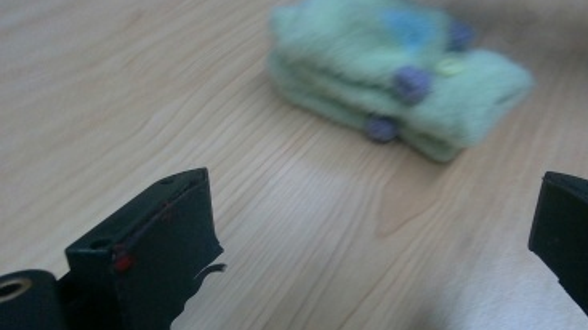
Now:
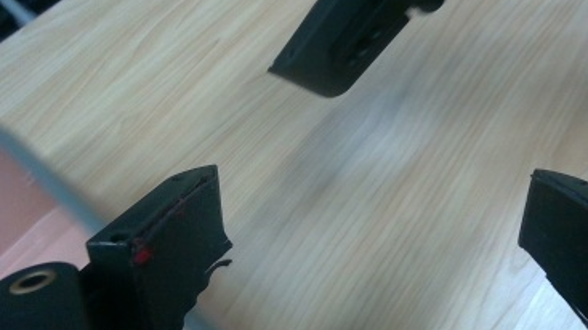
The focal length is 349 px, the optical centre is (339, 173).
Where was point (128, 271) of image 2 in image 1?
on the gripper
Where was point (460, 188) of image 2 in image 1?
[238, 234]
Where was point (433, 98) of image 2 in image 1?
[239, 113]
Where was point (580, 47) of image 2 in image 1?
hidden
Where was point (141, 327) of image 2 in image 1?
on the gripper
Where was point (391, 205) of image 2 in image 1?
hidden
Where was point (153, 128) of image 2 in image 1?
out of view
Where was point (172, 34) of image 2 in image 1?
out of view
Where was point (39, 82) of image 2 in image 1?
out of view
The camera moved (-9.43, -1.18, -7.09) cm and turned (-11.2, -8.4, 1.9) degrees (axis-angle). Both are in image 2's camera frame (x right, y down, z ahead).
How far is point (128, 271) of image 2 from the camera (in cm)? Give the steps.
In image 1: it moves with the camera, so can't triangulate
Depth by eye ≈ 5.6 cm
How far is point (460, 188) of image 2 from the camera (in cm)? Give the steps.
In image 1: (238, 234)
Lens distortion: small
Corrected for the turn = (238, 234) rotated by (11.2, 8.4, -1.9) degrees = (294, 167)
Parallax in x = 294 - 460 = -166 px
Pixels from centre = 294 - 339 = -45 px
Depth = (focal length × move right - pixels from centre × move ahead) / parallax = (349 × (-9.43) - (-45) × (-7.09)) / (-166) = (-3291.07 - 319.05) / (-166) = -3610.12 / (-166) = 21.7 cm
